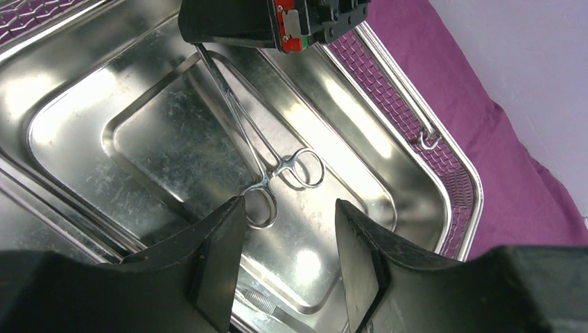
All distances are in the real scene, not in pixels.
How far from the point at <351, 240> is the point at <329, 188>? Roughly is fine. 12 cm
Distance of the point at <456, 152> relative to the point at <82, 129>? Roughly is fine. 24 cm
What is the distance between the camera and the point at <456, 152>? Roughly is fine. 22 cm
Which one is closer up, the point at <428, 155> or the point at <82, 129>? The point at <82, 129>
distance the point at <428, 155> and the point at <552, 60>
Roughly is fine. 28 cm
Quick one: the point at <552, 60> or the point at <329, 188>, which is farther out from the camera? The point at <552, 60>
